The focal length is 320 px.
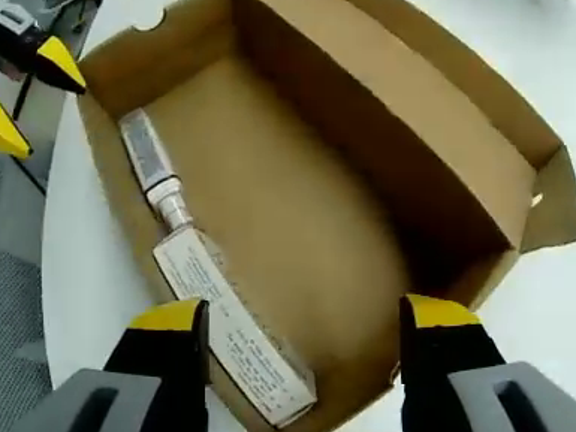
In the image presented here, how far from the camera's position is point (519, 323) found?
19.5cm

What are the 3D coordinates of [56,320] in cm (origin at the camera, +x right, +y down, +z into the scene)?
(-20.4, 10.3, 21.4)

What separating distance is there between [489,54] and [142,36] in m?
0.37

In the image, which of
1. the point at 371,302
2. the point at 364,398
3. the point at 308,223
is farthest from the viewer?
the point at 308,223

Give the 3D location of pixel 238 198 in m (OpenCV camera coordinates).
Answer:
(-0.037, -0.013, 0.238)

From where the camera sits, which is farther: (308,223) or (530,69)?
(530,69)

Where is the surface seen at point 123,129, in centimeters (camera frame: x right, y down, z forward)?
(-13.9, -6.7, 23.2)

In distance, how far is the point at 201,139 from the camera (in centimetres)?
25.5

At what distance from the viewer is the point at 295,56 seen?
0.673 ft

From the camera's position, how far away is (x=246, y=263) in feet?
0.73

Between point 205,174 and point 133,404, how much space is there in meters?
0.21

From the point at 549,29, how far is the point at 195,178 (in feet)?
1.79

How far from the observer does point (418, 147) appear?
15.6 cm

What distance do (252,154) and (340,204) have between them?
80 mm

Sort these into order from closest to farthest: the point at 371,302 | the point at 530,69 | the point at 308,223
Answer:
the point at 371,302 < the point at 308,223 < the point at 530,69

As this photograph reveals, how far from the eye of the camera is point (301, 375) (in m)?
0.15

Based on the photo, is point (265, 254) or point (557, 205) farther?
point (265, 254)

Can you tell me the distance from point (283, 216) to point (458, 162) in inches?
5.03

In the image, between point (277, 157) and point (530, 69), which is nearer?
point (277, 157)

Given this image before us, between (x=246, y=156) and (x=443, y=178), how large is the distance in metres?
0.15

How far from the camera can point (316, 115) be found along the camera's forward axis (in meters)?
0.24

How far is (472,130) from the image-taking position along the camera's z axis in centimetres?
19.4

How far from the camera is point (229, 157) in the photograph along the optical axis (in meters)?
0.25
